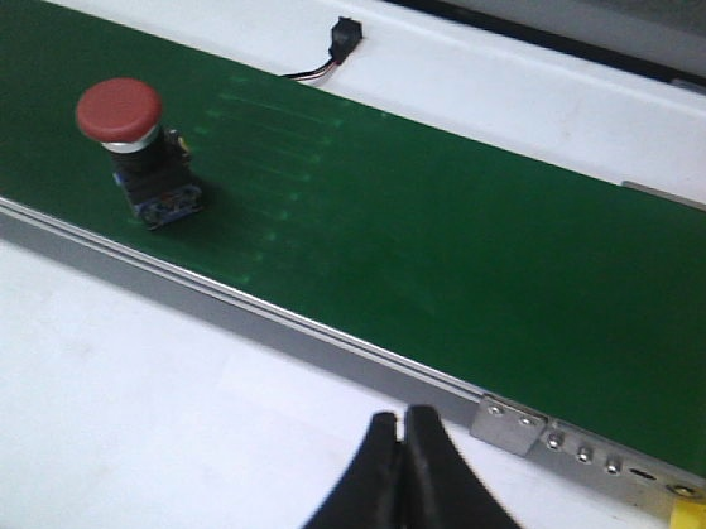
### From the middle of the image, which direction, right or left, should a sideways sweep go so that it reaches the border having never met the red button seen at x=133, y=150?
[A] right
[B] left
A

### From the camera's own point of view, is the red button seen at x=133, y=150 toward its right or left?
[A] left
[B] right
A

